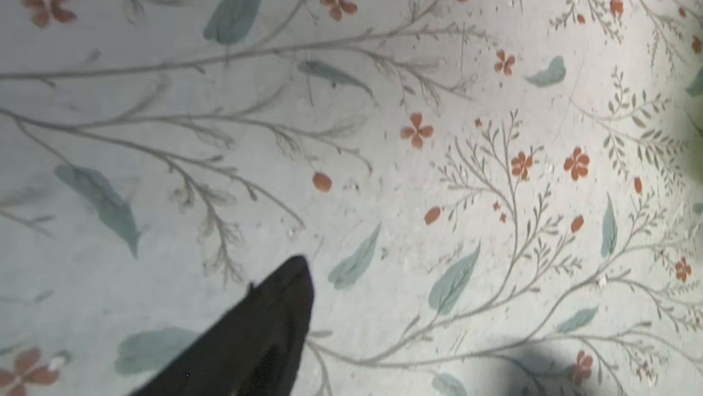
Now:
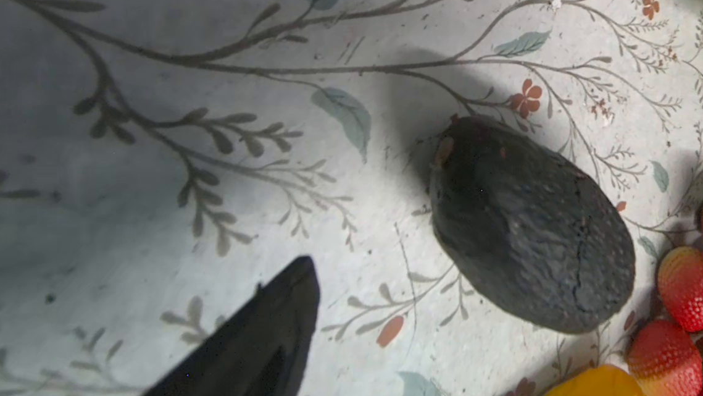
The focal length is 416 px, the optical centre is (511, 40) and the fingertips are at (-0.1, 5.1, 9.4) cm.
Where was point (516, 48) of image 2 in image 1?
[572, 324]
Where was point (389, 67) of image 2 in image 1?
[482, 352]
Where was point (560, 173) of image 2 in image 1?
out of view
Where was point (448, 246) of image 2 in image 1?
out of view
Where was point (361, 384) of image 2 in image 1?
out of view
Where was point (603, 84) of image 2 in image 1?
[645, 347]
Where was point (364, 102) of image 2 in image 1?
[464, 382]
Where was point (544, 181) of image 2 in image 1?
out of view
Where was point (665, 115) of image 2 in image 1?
out of view
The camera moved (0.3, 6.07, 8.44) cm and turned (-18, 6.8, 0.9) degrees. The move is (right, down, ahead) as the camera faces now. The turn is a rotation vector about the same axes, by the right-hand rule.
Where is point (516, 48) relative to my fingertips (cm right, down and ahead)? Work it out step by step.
In image 1: (572, 324)
Lens distortion: small, but non-square pixels can throw off triangulation
Depth ~ 16.6 cm
Right of the camera = (x - centre x) * depth / focal length = (516 - 511) * 16.6 / 416 = 0.2 cm
Down from the camera = (y - centre y) * depth / focal length = (48 - 40) * 16.6 / 416 = 0.3 cm
From the fingertips = (right, down, depth) - fingertips = (0.2, 0.3, 16.6) - (-0.1, 5.1, 9.4) = (0.3, -4.8, 7.2) cm
Would the fingertips close on that exact spot? no
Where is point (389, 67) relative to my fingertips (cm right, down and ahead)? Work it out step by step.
In image 1: (482, 352)
Lens distortion: small, but non-square pixels can throw off triangulation
Depth ~ 13.5 cm
Right of the camera = (x - centre x) * depth / focal length = (389 - 511) * 13.5 / 416 = -4.0 cm
Down from the camera = (y - centre y) * depth / focal length = (67 - 40) * 13.5 / 416 = 0.9 cm
From the fingertips = (right, down, depth) - fingertips = (-4.0, 0.9, 13.5) - (-0.1, 5.1, 9.4) = (-3.9, -4.2, 4.1) cm
Would the fingertips close on that exact spot? no
